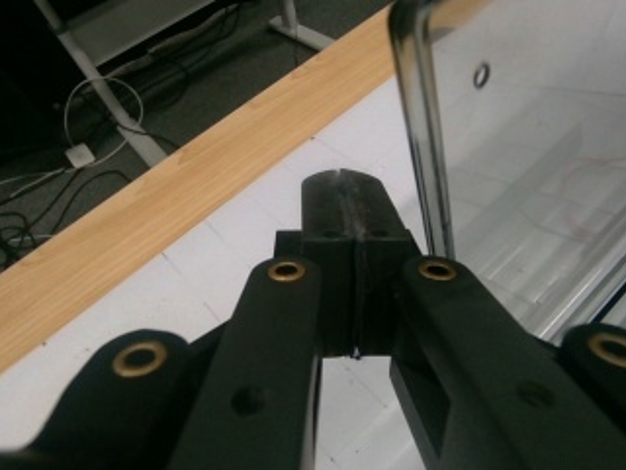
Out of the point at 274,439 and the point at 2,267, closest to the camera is the point at 274,439.
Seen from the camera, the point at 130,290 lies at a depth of 9 inches.
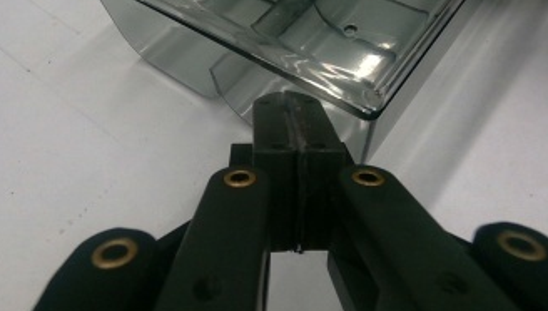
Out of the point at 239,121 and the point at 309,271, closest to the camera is the point at 309,271.
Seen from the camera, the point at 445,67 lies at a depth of 6 inches.
